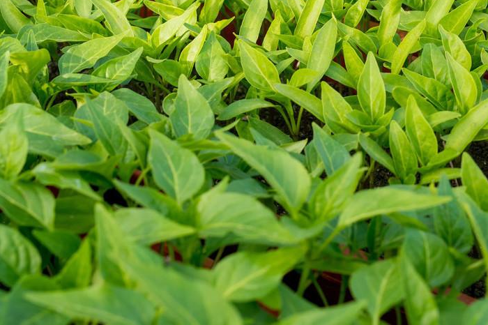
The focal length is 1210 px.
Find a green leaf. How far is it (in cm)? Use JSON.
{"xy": [387, 203], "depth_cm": 55.5}
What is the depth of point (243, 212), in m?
0.554
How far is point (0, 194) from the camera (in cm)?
56.7
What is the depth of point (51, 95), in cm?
67.7
